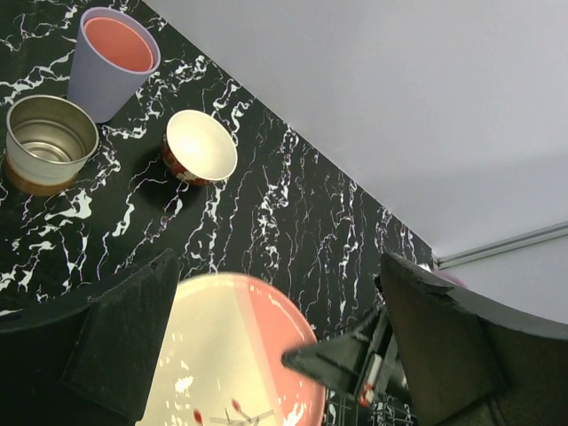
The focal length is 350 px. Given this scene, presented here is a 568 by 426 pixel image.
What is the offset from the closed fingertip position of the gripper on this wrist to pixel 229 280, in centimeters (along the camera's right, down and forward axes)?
(-5.8, 5.0, 22.0)

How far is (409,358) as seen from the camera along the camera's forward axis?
11.8 cm

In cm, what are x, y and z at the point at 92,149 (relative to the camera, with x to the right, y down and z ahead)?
(-20.1, -7.0, 35.9)

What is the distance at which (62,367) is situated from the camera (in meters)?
0.070

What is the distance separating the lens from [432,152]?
77.5cm

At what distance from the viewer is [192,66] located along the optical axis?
64.1 cm

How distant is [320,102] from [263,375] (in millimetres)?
551

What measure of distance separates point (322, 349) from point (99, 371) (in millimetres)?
311

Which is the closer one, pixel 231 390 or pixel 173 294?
pixel 173 294

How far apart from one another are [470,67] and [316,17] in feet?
0.946

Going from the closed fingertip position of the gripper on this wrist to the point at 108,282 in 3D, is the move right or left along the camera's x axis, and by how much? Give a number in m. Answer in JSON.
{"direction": "left", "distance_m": 0.051}

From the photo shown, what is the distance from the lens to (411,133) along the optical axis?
2.446 feet

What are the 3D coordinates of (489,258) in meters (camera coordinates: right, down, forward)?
(0.595, 0.124, 0.999)

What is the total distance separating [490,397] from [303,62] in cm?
67.2

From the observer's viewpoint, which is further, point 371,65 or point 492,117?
point 492,117

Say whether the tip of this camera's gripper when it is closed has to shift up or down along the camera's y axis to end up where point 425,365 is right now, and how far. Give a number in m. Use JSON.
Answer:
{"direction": "down", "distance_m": 0.026}

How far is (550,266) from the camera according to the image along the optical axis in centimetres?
87.1

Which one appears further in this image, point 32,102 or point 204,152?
point 204,152

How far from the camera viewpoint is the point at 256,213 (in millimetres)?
612

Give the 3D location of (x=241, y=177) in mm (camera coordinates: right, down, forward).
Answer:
(-78, -69, 621)

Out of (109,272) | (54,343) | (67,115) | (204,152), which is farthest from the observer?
(204,152)

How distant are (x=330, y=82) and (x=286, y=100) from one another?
0.340 feet

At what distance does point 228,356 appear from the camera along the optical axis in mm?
356

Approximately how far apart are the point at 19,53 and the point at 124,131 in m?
0.149

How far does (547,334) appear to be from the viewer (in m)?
0.065

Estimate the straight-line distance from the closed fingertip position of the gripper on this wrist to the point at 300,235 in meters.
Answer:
0.522

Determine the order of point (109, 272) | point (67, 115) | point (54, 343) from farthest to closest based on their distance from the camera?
point (109, 272), point (67, 115), point (54, 343)
